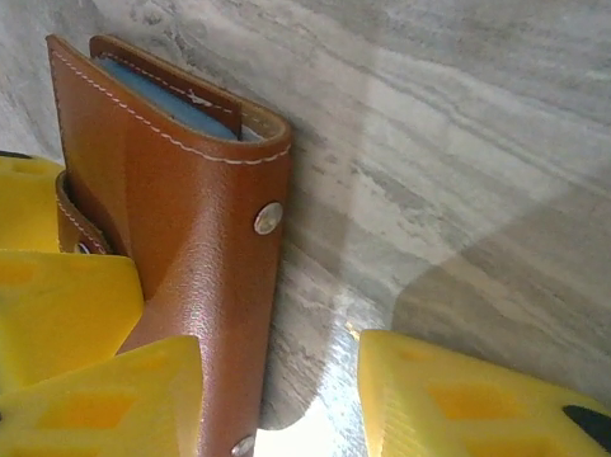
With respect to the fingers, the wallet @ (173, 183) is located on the left.
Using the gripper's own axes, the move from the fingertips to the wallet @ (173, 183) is 0.8 inches left, 1.2 inches up and 0.5 inches forward.
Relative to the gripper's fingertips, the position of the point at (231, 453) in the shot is lower.
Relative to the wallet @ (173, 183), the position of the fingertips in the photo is lower.
